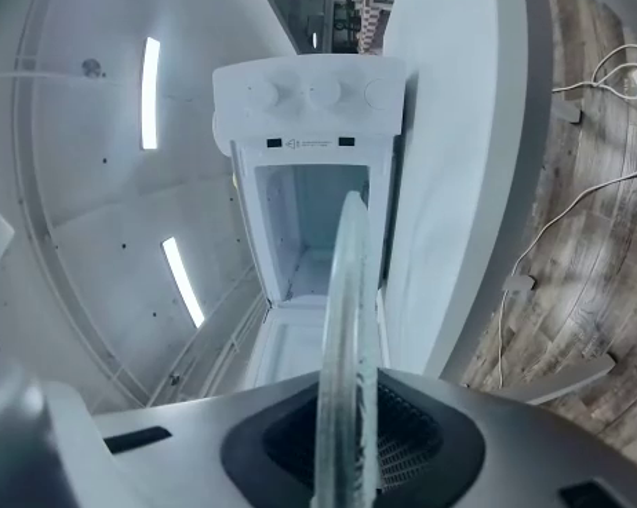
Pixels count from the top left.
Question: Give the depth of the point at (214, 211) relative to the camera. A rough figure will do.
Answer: Maybe 4.2m.

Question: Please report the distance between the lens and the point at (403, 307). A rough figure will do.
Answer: Close to 0.3m.

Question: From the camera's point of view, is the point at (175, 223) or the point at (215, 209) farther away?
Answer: the point at (215, 209)

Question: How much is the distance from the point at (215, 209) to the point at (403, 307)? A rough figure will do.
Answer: About 4.6m apart.

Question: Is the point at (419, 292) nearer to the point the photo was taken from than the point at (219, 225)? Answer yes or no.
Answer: yes

